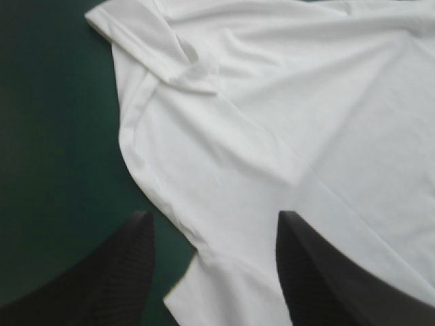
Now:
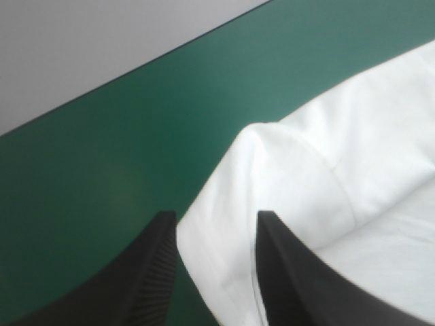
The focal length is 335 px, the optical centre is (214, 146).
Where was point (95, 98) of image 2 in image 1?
out of view
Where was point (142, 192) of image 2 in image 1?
out of view
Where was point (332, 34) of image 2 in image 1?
out of view
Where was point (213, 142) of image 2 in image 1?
out of view
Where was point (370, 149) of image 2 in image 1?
out of view
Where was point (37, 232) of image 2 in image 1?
out of view
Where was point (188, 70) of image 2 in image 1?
out of view
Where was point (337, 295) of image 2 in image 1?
on the gripper
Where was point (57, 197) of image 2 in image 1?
out of view
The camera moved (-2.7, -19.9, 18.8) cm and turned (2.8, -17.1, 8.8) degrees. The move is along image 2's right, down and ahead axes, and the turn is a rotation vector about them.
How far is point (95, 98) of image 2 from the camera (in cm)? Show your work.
Same point in image 1: out of view, so can't triangulate
Depth ≈ 34.8 cm
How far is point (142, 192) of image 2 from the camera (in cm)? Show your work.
Same point in image 1: out of view, so can't triangulate
Depth ≈ 29.7 cm
